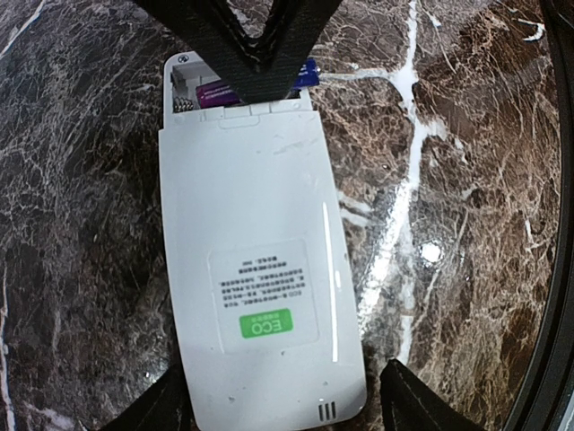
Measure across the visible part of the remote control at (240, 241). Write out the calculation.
Physical size: about 5.4 cm
Opposite edges: (166, 252), (343, 228)
Size in the image = sqrt((343 - 166)^2 + (252 - 228)^2) = 179 px
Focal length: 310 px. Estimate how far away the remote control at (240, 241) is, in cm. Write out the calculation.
Distance = focal length * physical size / size in the image = 310 * 5.4 / 179 = 9.4 cm
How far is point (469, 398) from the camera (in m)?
0.100
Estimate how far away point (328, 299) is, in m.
0.087
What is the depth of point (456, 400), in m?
0.100
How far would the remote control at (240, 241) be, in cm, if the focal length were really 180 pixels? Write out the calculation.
Distance = focal length * physical size / size in the image = 180 * 5.4 / 179 = 5.4 cm
